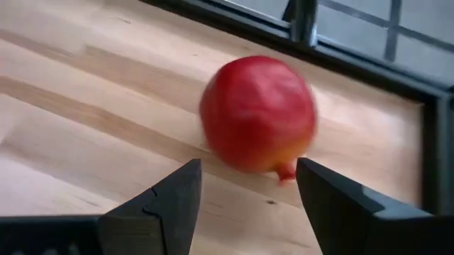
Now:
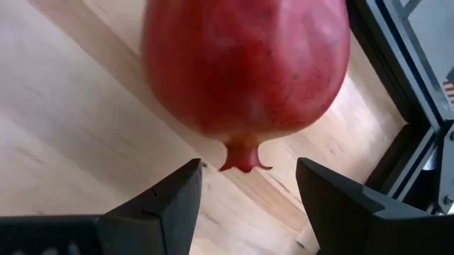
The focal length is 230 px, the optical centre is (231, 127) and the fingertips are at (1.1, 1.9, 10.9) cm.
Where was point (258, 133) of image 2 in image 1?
[288, 151]
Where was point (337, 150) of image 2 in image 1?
[372, 152]
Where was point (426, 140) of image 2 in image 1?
[443, 109]
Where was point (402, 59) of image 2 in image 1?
[372, 68]
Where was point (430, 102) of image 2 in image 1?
[423, 82]
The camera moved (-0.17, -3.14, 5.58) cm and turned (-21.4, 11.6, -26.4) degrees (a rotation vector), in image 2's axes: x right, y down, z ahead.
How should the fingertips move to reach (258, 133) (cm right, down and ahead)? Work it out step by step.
Same point in image 1: (288, 151)
Lens distortion: small
Without the rotation = (288, 151) rotated by (21.4, -11.6, 26.4) degrees = (245, 79)
Shift in y = 79 - 133 = -54 px
Pixels from centre = 79 - 127 = -48 px
Depth = (focal length * move down - pixels from centre * move ahead) / shift = (230 * (-3.14) - (-48) * 5.58) / (-54) = (-722.2 - (-267.84)) / (-54) = -454.36 / (-54) = 8.4 cm
Right of the camera = (x - centre x) * depth / focal length = (258 - 231) * 8.4 / 230 = 1.0 cm
Down from the camera = (y - centre y) * depth / focal length = (133 - 127) * 8.4 / 230 = 0.2 cm
Offset = (right, down, depth) - fingertips = (1.0, 0.2, 8.4) - (1.1, 1.9, 10.9) = (-0.1, -1.7, -2.5) cm
Would closing now pinch that exact spot? no
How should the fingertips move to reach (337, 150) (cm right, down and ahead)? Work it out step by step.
Same point in image 1: (372, 152)
Lens distortion: small
Without the rotation = (372, 152) rotated by (21.4, -11.6, 26.4) degrees = (310, 114)
Shift in y = 114 - 150 = -36 px
Pixels from centre = 114 - 127 = -13 px
Depth = (focal length * move down - pixels from centre * move ahead) / shift = (230 * (-3.14) - (-13) * 5.58) / (-36) = (-722.2 - (-72.54)) / (-36) = -649.66 / (-36) = 18.0 cm
Right of the camera = (x - centre x) * depth / focal length = (337 - 231) * 18.0 / 230 = 8.3 cm
Down from the camera = (y - centre y) * depth / focal length = (150 - 127) * 18.0 / 230 = 1.8 cm
Offset = (right, down, depth) - fingertips = (8.3, 1.8, 18.0) - (1.1, 1.9, 10.9) = (7.2, -0.1, 7.1) cm
Would closing now pinch that exact spot? no
